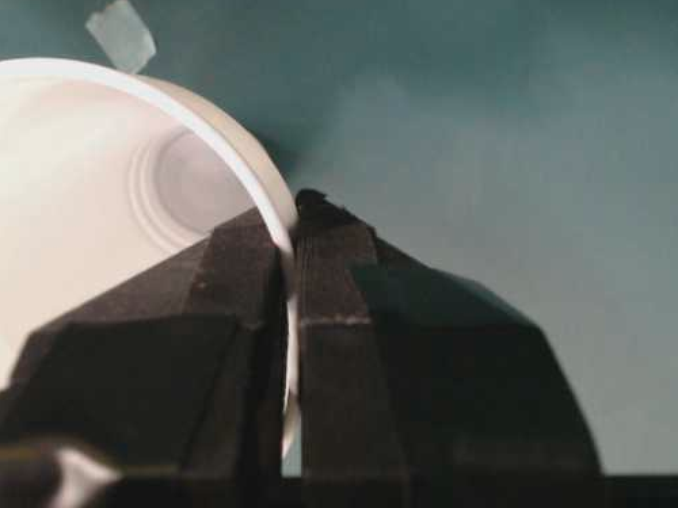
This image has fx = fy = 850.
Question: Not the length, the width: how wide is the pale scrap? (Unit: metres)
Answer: Roughly 0.016 m

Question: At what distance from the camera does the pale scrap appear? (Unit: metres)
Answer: Roughly 0.196 m

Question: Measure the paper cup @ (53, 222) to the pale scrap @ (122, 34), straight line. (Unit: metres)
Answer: Roughly 0.058 m

